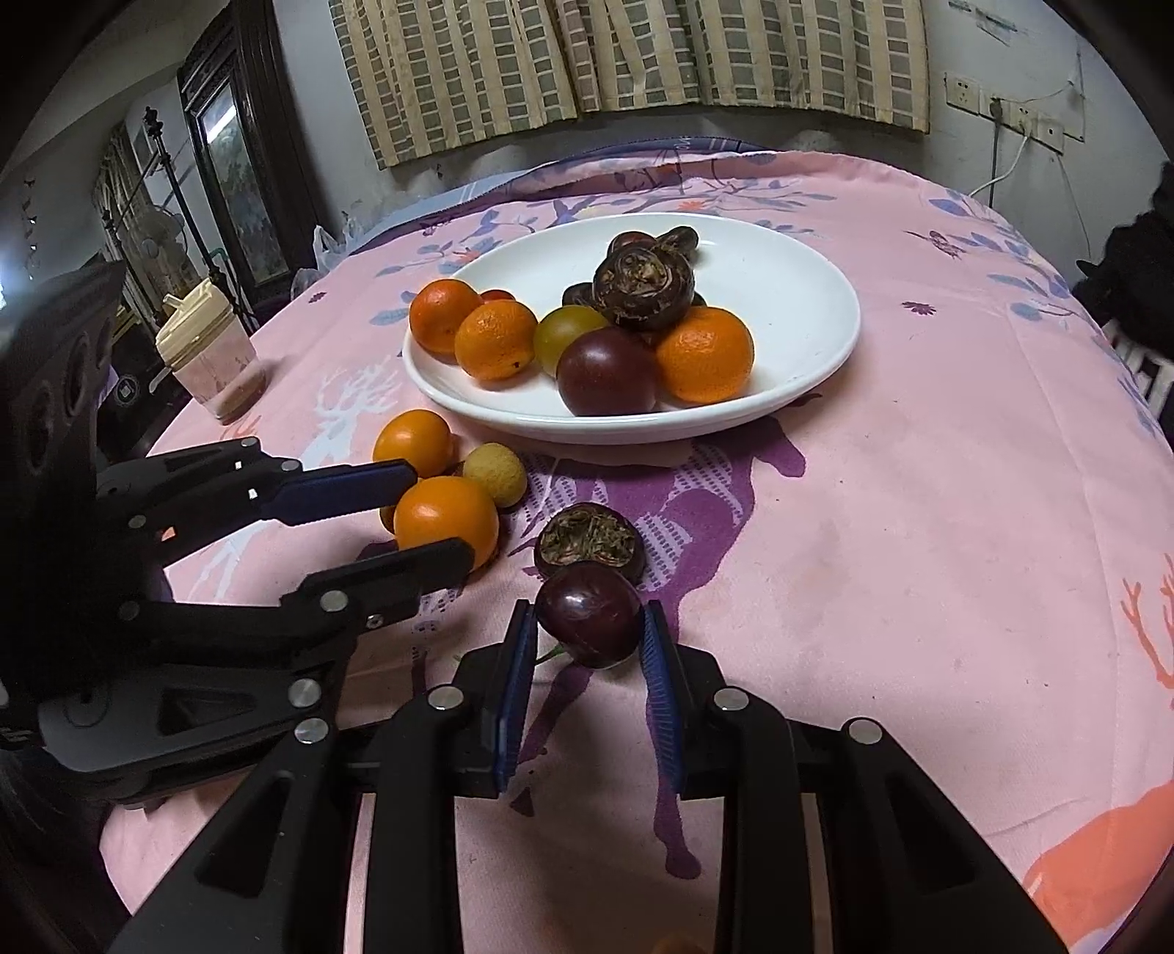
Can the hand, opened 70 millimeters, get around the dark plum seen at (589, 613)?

yes

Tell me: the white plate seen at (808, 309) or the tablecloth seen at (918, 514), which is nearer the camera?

the tablecloth

